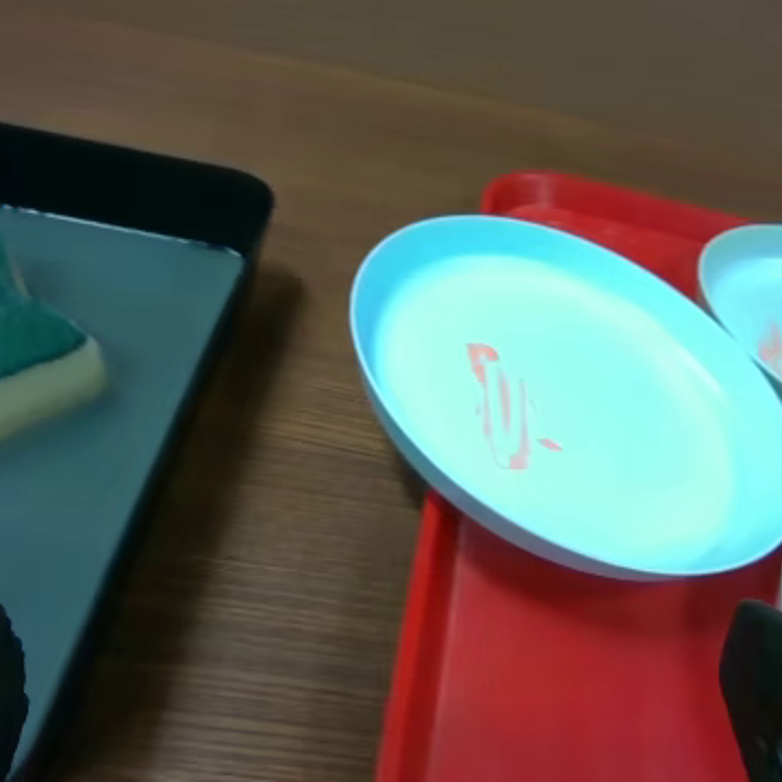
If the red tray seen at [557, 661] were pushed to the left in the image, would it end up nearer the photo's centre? yes
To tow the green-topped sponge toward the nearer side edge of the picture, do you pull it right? no
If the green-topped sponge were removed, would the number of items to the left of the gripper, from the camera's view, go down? yes
